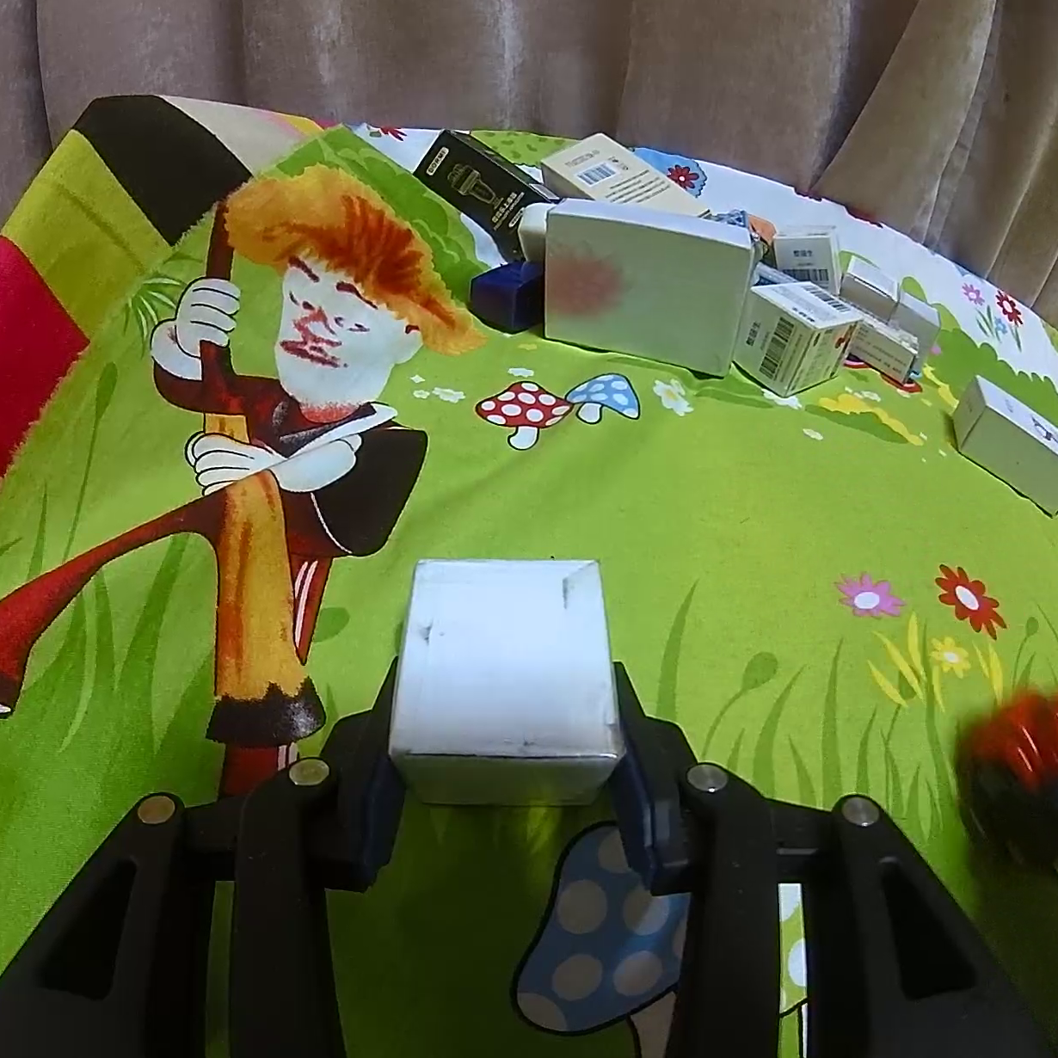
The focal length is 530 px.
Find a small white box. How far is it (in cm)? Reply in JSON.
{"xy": [507, 712], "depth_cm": 8.8}
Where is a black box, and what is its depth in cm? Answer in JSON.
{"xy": [459, 169], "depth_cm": 25.0}
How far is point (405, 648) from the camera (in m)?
0.097
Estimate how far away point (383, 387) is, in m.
0.197
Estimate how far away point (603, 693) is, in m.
0.090
